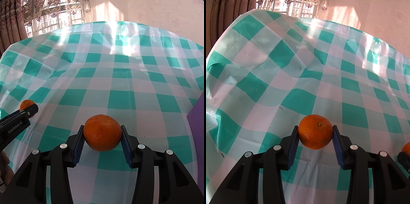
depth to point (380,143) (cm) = 14.0
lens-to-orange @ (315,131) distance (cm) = 10.0
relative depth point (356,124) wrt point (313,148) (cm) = 6.6
